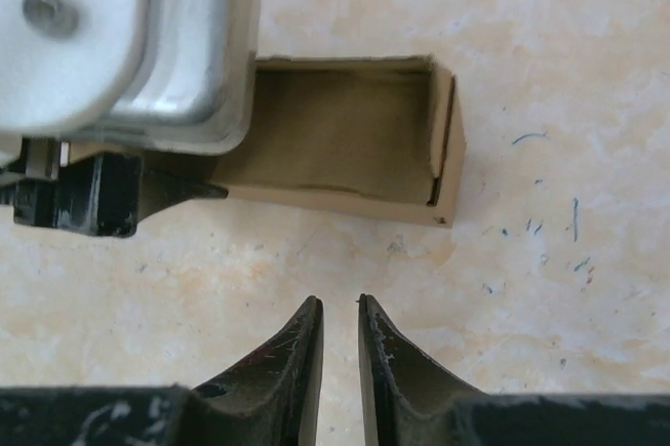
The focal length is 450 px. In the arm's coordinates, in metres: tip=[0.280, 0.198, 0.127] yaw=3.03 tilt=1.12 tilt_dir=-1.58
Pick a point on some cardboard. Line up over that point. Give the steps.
Cardboard: at (351, 149)
Spot straight below the gripper: (383, 324)
Gap right in the image ≈ 0.001 m
Gap up in the image ≈ 0.061 m
Image right, in the arm's axes = (cos(yaw), sin(yaw)) = (cos(3.03), sin(3.03)) = (-0.994, 0.111)
Image up, in the arm's axes = (-sin(yaw), cos(yaw)) = (-0.111, -0.994)
Move = gap right × image right + gap up × image up = 0.001 × (-0.994, 0.111) + 0.061 × (-0.111, -0.994) = (-0.008, -0.061) m
Target = tip + move = (0.280, 0.198) + (-0.008, -0.061) = (0.272, 0.137) m
Distance to move = √((-0.008)² + (-0.061)²) = 0.062 m
Lined up already (within 0.02 m)? 0.062 ≥ 0.02, so no
